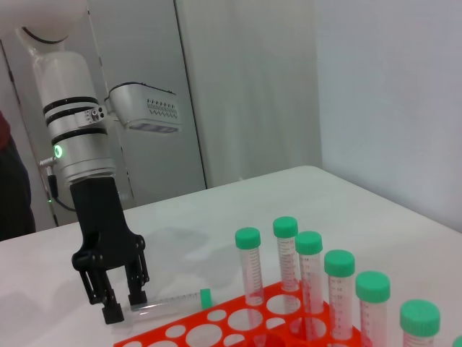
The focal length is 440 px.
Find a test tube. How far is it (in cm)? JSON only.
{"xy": [339, 262], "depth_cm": 25.5}
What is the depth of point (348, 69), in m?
0.706
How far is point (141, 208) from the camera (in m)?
0.775
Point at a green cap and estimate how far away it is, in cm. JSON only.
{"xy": [419, 318], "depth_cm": 23.1}
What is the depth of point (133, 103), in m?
0.423
